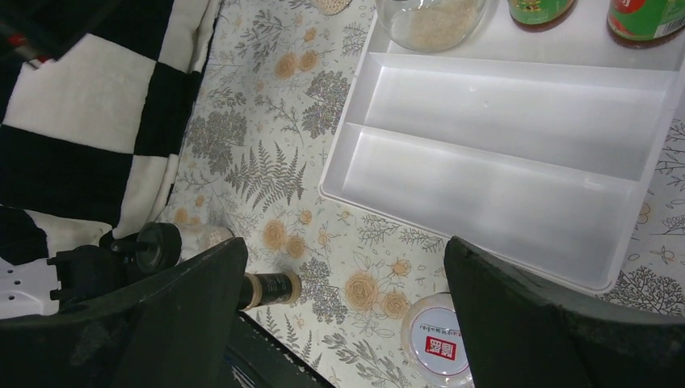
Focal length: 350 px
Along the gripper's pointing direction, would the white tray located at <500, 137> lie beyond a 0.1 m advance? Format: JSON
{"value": true}
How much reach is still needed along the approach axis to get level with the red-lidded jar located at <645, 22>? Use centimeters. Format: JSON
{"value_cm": 17.2}
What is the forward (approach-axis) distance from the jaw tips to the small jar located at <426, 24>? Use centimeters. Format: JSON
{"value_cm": 24.7}
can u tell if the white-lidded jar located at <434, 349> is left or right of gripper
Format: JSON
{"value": "right"}
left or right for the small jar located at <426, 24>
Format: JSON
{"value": "right"}
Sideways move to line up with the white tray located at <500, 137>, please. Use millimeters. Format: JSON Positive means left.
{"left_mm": -145}
